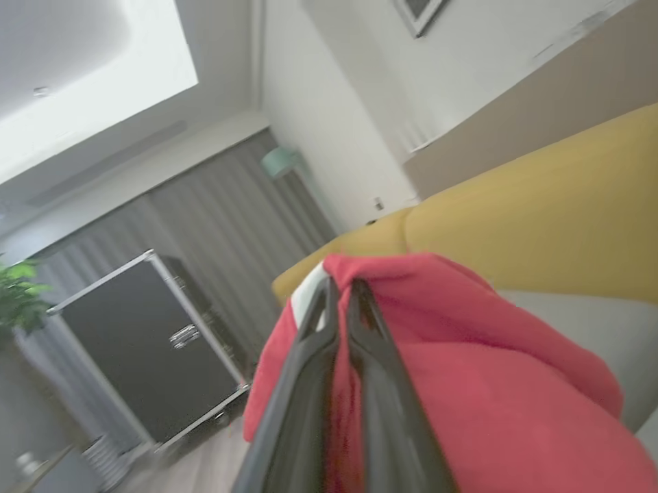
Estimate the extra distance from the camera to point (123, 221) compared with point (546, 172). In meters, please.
2.53 m.
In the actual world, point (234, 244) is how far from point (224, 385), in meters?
1.59 m.
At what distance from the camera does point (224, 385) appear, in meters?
2.33 m.
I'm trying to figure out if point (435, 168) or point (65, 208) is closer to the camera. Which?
Point (435, 168).
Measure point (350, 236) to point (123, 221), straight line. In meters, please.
2.34 m.
